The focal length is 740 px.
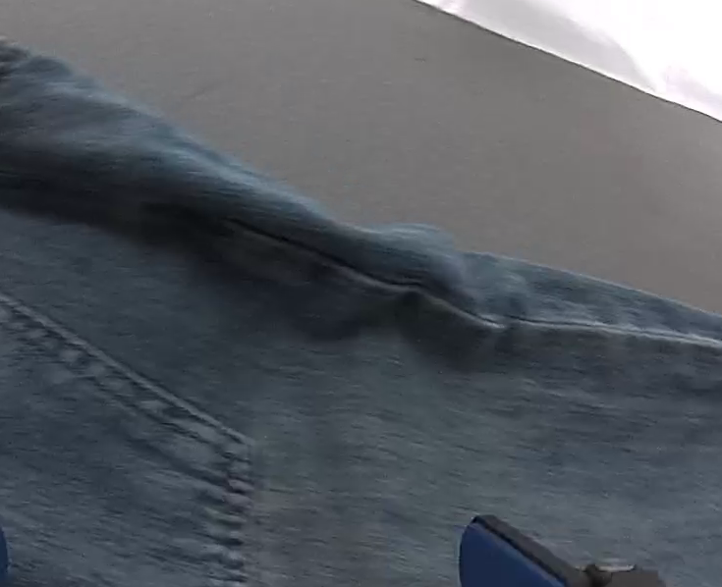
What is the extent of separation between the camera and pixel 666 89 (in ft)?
1.448

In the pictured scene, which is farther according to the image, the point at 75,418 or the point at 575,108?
the point at 575,108

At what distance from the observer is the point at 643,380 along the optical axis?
0.920 feet

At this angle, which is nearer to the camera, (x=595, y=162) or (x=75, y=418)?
(x=75, y=418)

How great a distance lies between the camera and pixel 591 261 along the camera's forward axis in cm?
35.1

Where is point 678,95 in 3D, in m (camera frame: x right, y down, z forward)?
(0.214, -0.131, 0.443)

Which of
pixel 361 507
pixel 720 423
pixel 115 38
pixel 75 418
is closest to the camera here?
pixel 75 418

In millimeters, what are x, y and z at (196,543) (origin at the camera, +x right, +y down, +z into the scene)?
(-44, 69, 190)

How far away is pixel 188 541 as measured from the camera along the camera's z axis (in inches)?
7.45

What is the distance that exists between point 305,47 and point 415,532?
0.269m

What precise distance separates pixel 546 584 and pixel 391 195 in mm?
242

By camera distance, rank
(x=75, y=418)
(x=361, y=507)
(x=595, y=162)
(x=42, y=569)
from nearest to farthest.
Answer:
(x=42, y=569), (x=75, y=418), (x=361, y=507), (x=595, y=162)

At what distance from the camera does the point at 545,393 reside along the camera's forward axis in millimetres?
263

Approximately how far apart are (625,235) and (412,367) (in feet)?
0.618

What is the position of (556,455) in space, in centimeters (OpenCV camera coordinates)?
(7.2, 5.7, 25.5)

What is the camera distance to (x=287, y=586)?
0.195 m

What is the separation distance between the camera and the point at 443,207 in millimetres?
338

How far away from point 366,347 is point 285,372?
0.029 m

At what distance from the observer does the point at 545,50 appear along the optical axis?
1.408 ft

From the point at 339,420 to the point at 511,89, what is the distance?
0.270m

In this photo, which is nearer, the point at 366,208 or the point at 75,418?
the point at 75,418

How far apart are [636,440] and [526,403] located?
53mm

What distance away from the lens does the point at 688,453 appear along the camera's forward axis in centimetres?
27.5
